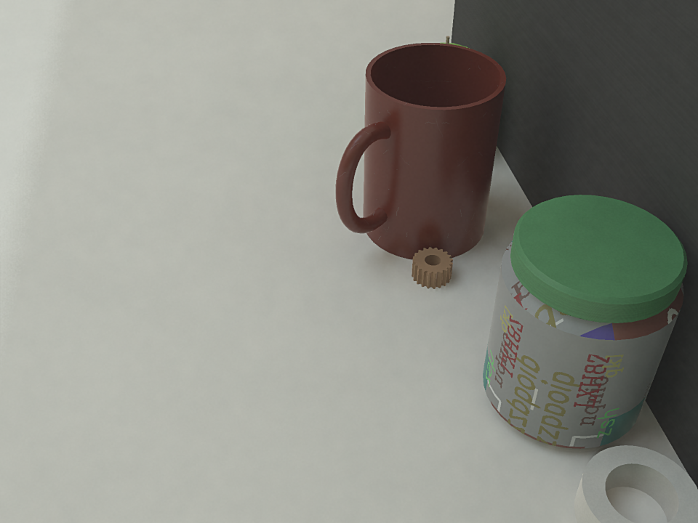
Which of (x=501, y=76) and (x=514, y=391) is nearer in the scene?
(x=514, y=391)

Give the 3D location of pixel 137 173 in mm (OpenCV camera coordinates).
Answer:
(-155, -65, 577)

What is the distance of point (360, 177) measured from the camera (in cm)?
57.3

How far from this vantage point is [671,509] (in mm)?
360

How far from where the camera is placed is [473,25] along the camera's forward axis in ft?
2.05

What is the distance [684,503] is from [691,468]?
0.04 meters

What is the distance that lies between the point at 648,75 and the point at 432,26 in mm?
415

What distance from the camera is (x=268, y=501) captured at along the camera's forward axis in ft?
1.22

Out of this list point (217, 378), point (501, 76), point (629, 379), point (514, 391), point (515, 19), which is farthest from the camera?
point (515, 19)

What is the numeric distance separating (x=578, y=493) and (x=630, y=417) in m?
0.05

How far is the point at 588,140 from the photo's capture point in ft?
1.47

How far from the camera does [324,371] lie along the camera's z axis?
43.3 cm

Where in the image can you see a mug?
[424,149]

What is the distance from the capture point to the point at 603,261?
1.133ft

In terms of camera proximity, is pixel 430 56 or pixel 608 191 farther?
pixel 430 56

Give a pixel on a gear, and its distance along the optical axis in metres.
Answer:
(432, 267), 0.479 metres

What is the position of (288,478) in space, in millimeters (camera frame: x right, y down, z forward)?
(-29, 105, 382)

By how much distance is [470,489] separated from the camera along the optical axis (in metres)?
0.38

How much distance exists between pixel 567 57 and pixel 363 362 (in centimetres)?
21.4
